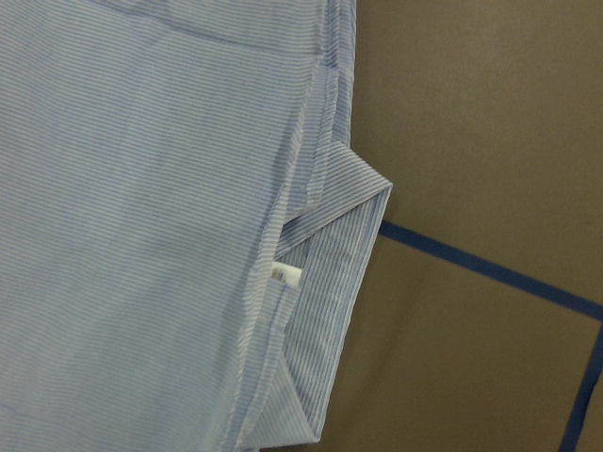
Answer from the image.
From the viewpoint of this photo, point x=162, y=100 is 27.5 centimeters away.
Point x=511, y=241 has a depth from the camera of 27.7 centimeters.
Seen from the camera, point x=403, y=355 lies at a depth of 27.0 centimeters.
